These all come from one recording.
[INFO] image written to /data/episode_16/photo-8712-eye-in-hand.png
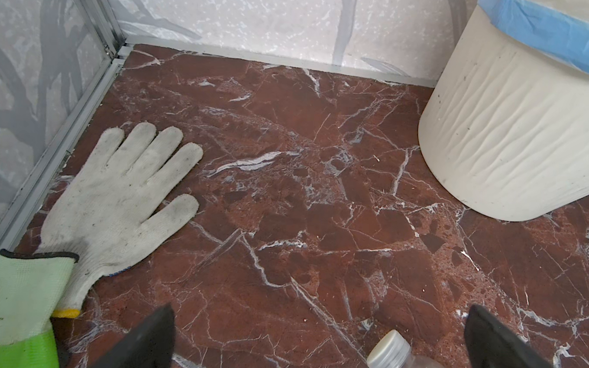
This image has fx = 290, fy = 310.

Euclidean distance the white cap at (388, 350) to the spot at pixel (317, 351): 74 millimetres.
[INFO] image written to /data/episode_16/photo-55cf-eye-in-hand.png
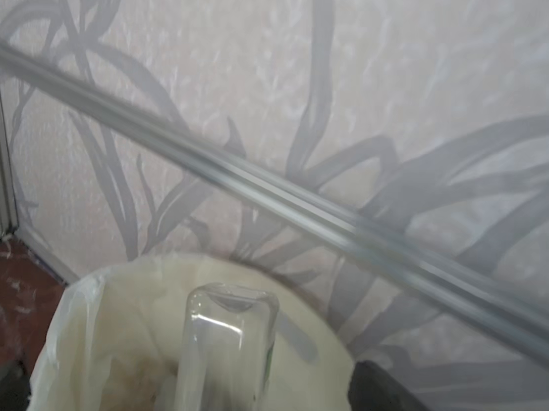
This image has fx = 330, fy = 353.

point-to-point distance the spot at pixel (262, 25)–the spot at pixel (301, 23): 37 millimetres.
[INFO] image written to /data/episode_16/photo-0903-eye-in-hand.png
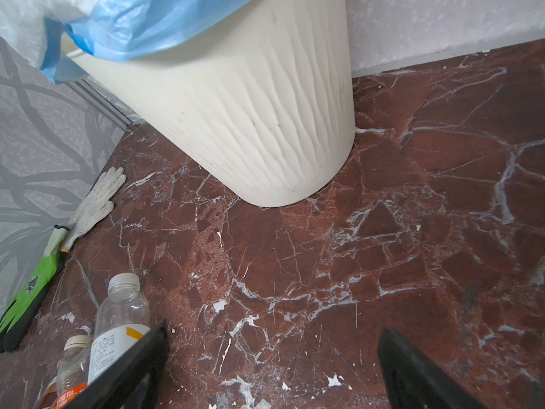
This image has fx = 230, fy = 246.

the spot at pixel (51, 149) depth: 609 millimetres.
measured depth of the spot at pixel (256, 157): 233 millimetres.
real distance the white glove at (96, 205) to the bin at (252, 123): 542 millimetres.
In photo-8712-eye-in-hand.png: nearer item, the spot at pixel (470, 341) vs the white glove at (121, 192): The spot at pixel (470, 341).
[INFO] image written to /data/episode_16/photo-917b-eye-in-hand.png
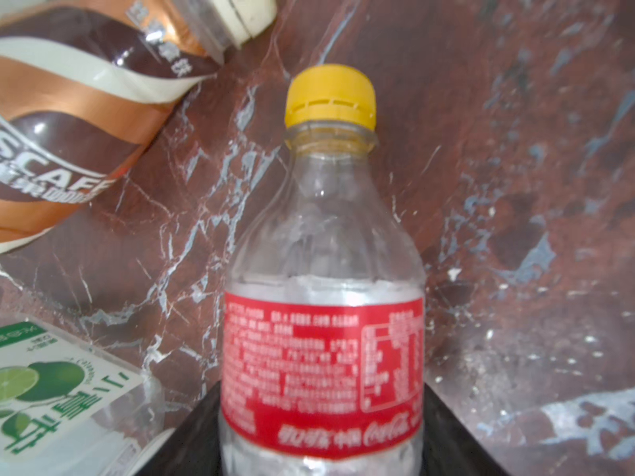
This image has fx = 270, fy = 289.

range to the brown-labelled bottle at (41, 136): 81 millimetres.
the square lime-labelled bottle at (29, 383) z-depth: 126 millimetres.
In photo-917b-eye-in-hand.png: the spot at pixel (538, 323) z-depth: 94 millimetres.
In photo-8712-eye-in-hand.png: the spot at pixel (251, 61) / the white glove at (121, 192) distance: 267 millimetres.
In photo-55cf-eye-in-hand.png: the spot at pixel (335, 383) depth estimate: 333 millimetres.
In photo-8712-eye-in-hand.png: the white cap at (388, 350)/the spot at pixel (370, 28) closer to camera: The white cap at (388, 350).
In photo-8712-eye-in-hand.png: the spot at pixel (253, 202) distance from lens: 370 millimetres.
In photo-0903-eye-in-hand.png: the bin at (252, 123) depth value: 199 millimetres.
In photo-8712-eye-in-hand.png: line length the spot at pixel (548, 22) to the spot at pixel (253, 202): 328 millimetres.
